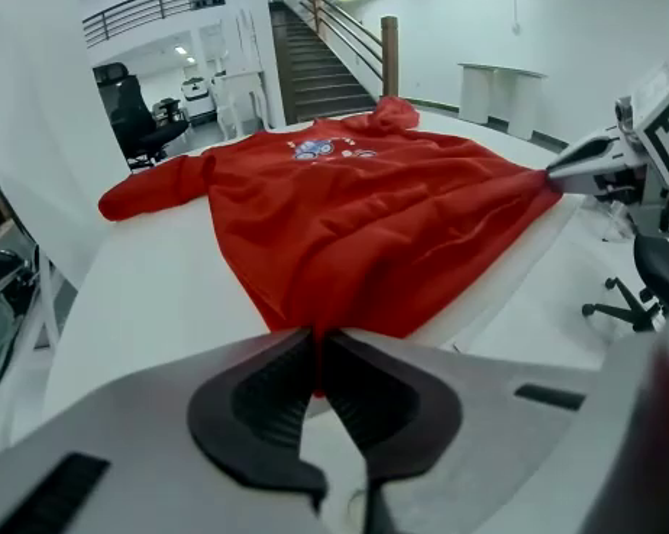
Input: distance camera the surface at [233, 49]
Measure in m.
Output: About 2.17 m
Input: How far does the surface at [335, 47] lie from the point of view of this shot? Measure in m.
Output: About 2.64 m
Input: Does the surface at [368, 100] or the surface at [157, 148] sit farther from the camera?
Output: The surface at [368, 100]
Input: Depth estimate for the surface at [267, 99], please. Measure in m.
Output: About 1.85 m
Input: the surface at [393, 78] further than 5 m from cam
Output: Nope
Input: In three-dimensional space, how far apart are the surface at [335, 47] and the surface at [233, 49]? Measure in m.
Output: About 1.79 m
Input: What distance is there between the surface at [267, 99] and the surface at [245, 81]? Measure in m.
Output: About 0.31 m
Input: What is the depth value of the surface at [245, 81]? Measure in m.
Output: About 1.61 m
